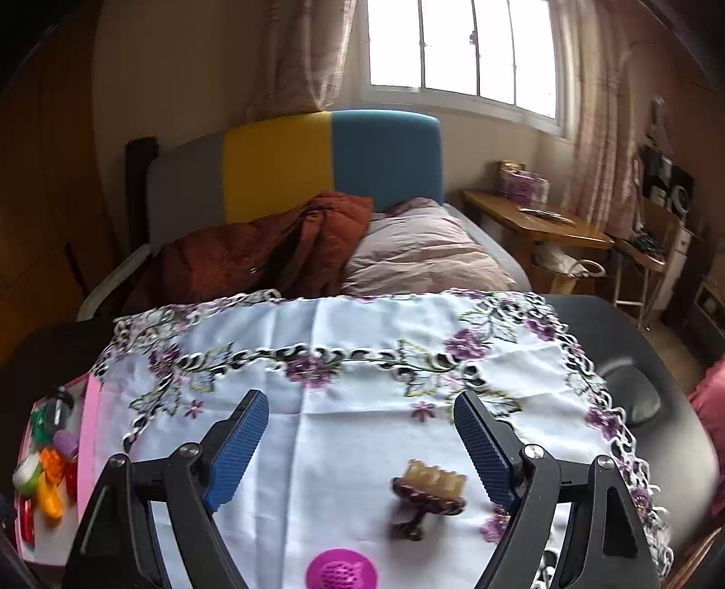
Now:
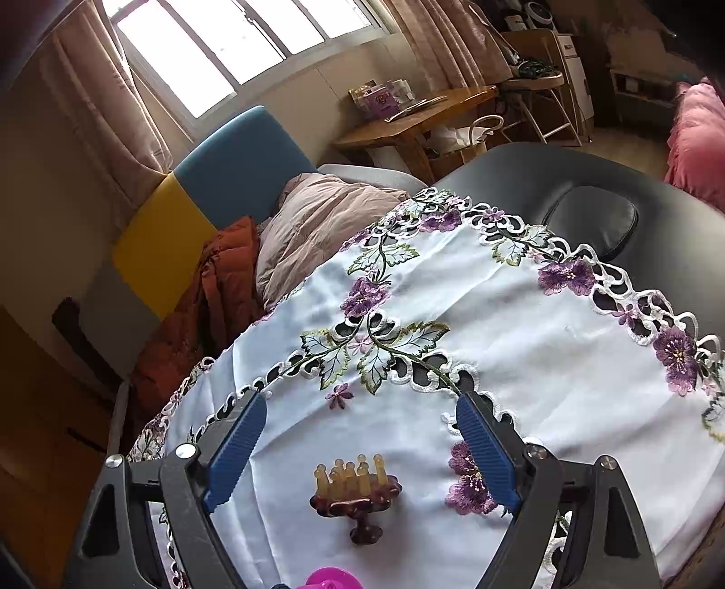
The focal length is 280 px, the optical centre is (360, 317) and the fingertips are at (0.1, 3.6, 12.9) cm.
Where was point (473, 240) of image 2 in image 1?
[557, 359]
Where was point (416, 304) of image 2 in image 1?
[505, 378]
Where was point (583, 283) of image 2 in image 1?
[610, 432]
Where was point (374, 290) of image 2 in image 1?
[476, 346]
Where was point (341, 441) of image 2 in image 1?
[412, 446]
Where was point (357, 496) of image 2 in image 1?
[446, 496]
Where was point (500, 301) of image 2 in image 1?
[560, 412]
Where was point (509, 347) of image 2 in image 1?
[554, 445]
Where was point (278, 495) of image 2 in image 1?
[325, 464]
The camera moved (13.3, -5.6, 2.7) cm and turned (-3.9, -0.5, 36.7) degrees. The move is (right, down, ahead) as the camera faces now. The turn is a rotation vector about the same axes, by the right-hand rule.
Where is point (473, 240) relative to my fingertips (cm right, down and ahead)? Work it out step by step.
In image 1: (557, 359)
Lens distortion: too large to triangulate
Depth by eye ≈ 30.2 cm
Right of the camera ≈ 13.3 cm
Down from the camera ≈ -9.0 cm
From the fingertips = (right, down, depth) - fingertips = (13.3, -9.0, 30.2) - (0.1, 3.6, 12.9) = (13.2, -12.6, 17.3) cm
Between the fingers? no
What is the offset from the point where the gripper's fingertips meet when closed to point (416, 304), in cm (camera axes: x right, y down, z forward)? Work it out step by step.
In image 1: (505, 378)
Lens distortion: too large to triangulate
Depth by eye ≈ 28.7 cm
Right of the camera = (x - centre x) × depth / focal length = (416 - 360) × 28.7 / 280 = 5.7 cm
Down from the camera = (y - centre y) × depth / focal length = (304 - 317) × 28.7 / 280 = -1.3 cm
From the fingertips = (right, down, depth) - fingertips = (5.7, -1.3, 28.7) - (0.1, 3.6, 12.9) = (5.6, -4.9, 15.8) cm
Between the fingers? no
